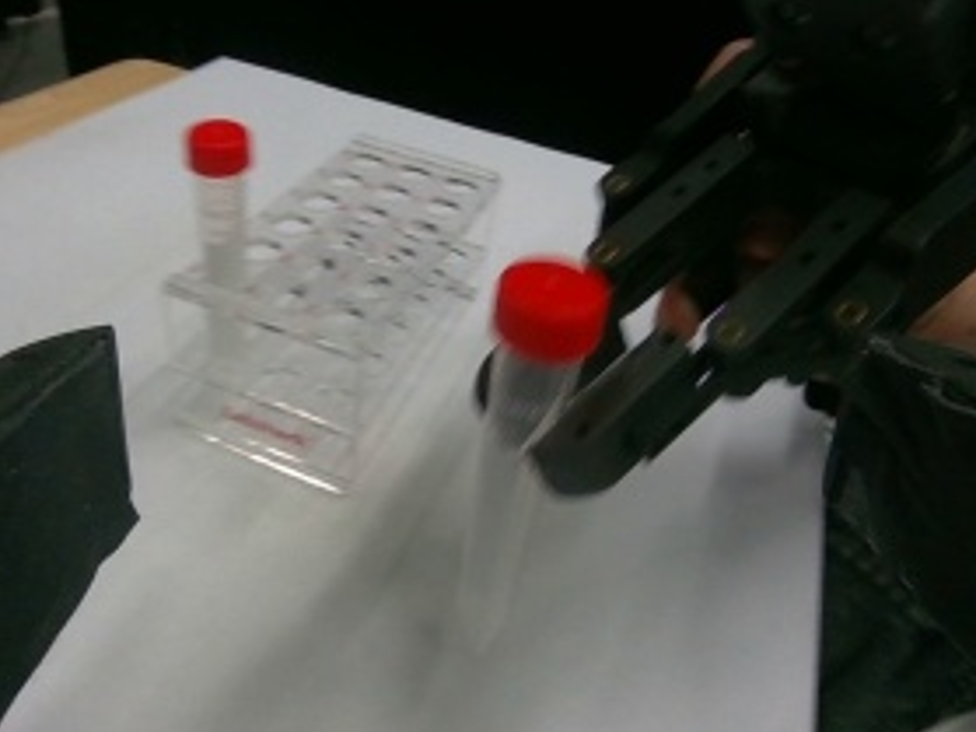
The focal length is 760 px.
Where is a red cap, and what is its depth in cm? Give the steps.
Location: (550, 306)
Opposite edges: (499, 299), (602, 320)
Size in pixels = √((602 - 499)² + (320 - 299)²) = 105 px
Real size ≈ 2.0 cm
Depth = focal length · real size / size in pixels = 760 · 2.0 / 105 = 14.5 cm
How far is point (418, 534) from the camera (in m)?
0.284
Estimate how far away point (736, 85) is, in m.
0.196
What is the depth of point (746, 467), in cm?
32.8
